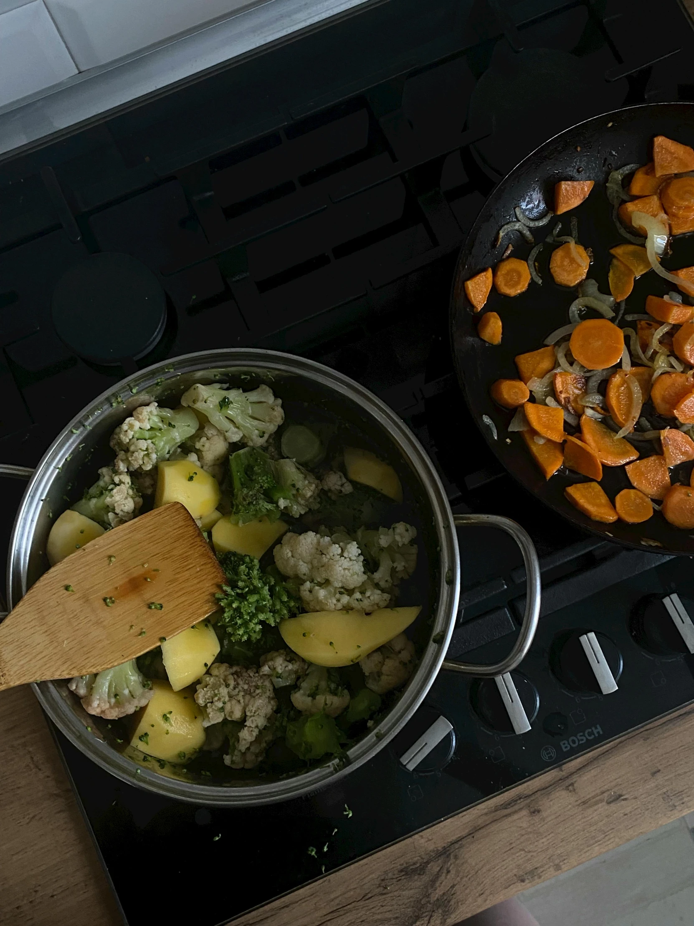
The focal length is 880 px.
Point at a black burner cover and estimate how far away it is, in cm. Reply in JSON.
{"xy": [109, 309], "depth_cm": 51.5}
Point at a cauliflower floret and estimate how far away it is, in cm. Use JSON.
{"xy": [237, 699], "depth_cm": 49.6}
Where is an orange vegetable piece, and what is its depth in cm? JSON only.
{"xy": [622, 397], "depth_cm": 56.2}
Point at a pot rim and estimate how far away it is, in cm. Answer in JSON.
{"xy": [439, 595], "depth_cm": 48.0}
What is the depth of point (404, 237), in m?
0.54
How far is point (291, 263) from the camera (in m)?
0.54
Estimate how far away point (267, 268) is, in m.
0.54
